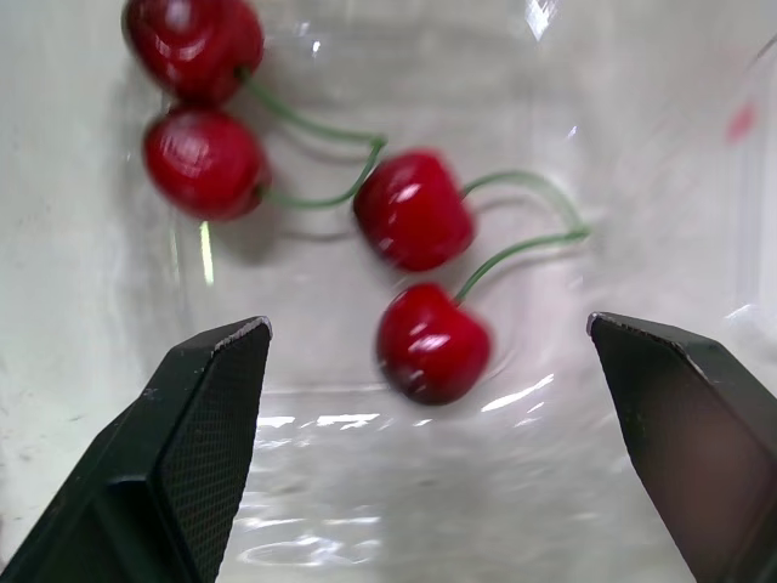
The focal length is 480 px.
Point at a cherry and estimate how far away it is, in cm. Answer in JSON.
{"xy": [206, 160], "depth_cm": 10.7}
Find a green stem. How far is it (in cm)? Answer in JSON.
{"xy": [279, 197], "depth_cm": 13.3}
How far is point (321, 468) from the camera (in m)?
0.14
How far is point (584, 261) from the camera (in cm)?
13.9
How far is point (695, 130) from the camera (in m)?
0.13
